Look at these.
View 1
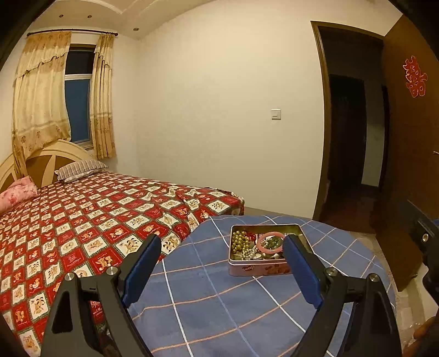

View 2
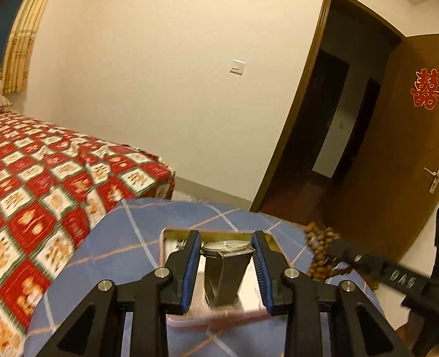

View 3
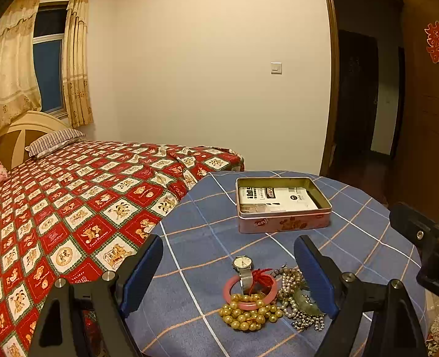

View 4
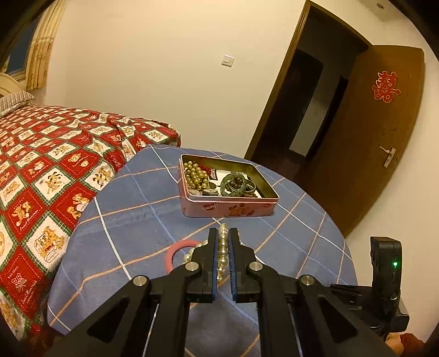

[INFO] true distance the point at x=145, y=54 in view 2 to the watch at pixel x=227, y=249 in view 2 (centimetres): 159.7
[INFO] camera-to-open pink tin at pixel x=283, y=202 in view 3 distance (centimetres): 44.9
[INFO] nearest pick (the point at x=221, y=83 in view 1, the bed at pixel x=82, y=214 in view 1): bed at pixel x=82, y=214 in view 1
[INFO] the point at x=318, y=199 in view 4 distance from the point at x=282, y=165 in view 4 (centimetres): 139.4
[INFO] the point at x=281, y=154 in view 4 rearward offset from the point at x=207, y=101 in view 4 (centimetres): 189.1
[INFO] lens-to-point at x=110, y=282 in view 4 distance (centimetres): 14.6
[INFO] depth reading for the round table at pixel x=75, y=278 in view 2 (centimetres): 18.2
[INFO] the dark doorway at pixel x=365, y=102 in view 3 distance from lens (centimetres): 219.5
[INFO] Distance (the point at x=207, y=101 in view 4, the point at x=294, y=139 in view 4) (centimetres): 235.8
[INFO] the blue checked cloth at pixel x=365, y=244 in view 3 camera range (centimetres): 28.5
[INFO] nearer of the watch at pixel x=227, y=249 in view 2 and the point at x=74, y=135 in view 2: watch at pixel x=227, y=249 in view 2
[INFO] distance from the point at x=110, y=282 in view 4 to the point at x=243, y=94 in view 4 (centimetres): 150.6
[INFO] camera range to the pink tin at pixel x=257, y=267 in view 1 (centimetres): 33.2
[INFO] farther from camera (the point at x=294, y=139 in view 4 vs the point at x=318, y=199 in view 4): point at x=294, y=139 in view 4
